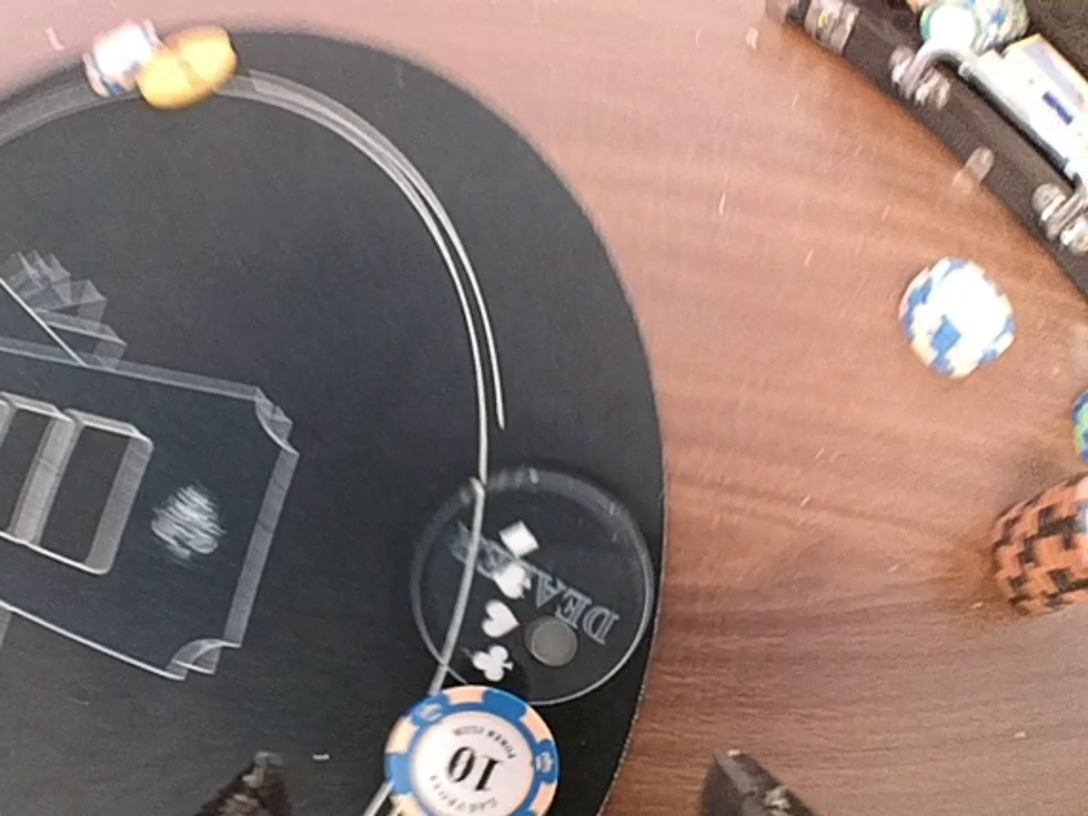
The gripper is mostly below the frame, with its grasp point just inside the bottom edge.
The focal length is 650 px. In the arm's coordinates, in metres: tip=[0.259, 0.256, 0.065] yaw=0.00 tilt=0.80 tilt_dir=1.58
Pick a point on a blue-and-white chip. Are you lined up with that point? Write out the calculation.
Blue-and-white chip: at (470, 756)
Where the gripper would land if it went straight down: (502, 766)
Offset right in the image: about -0.008 m
Offset up in the image: about 0.002 m
Image right, in the arm's axes = (cos(yaw), sin(yaw)) = (cos(0.00), sin(0.00)) = (1.000, 0.000)
Image up, in the arm's axes = (-sin(yaw), cos(yaw)) = (0.000, 1.000)
Move = offset right * image right + offset up * image up = -0.008 * (1.000, 0.000) + 0.002 * (0.000, 1.000) = (-0.008, 0.002) m
Goal = tip + move = (0.259, 0.256) + (-0.008, 0.002) = (0.251, 0.258) m
Length of the move = sqrt((-0.008)^2 + 0.002^2) = 0.008 m
Lined up (within 0.02 m)? 0.008 < 0.02, so yes
